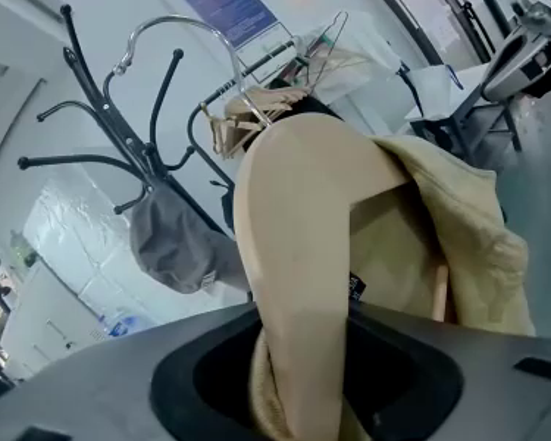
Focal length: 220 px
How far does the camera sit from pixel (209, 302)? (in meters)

0.749 m

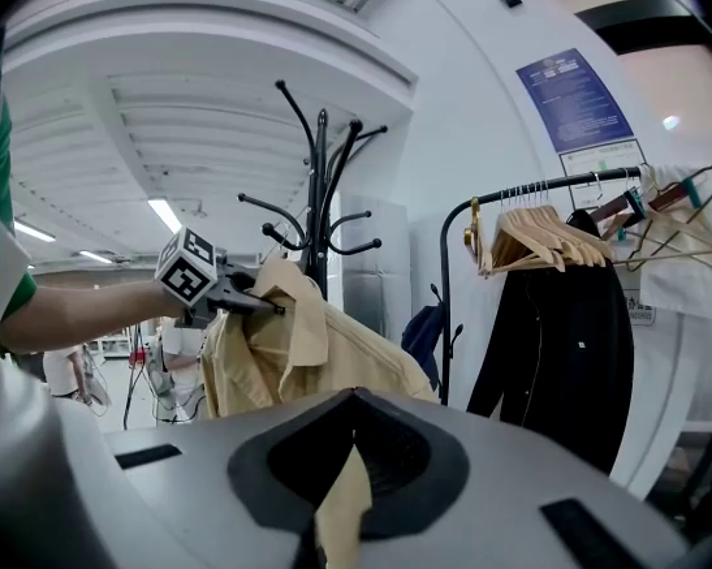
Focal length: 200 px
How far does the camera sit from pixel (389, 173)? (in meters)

1.121 m

